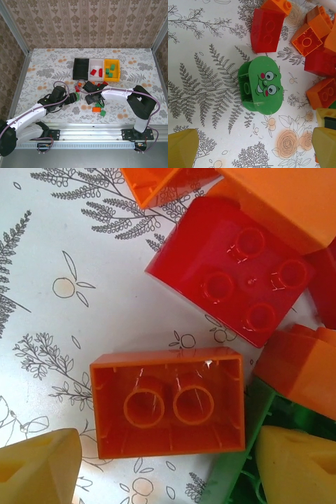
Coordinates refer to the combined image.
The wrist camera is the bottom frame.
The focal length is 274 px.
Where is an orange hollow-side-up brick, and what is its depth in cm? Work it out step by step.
Pixel: (170, 409)
Opposite edges: (94, 407), (243, 398)
Size in the image = sqrt((243 - 94)^2 + (407 - 398)^2) = 149 px
Actual size ≈ 4.7 cm
Distance = focal length * actual size / size in the image = 274 * 4.7 / 149 = 8.6 cm
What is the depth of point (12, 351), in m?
0.107
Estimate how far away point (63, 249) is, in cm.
10.3
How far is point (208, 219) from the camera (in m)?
0.084
